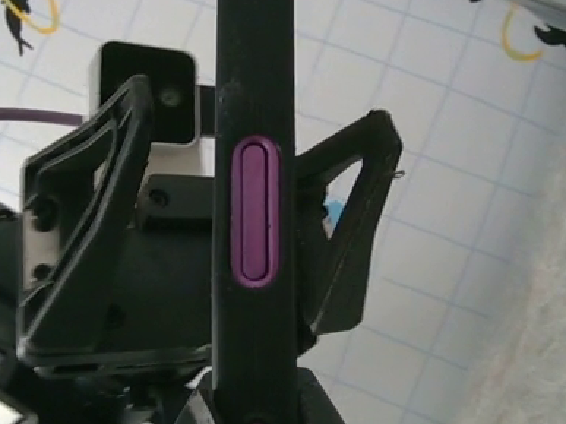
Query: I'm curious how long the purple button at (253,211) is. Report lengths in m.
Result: 0.022 metres
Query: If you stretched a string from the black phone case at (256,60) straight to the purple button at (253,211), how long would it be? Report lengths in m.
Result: 0.022 metres
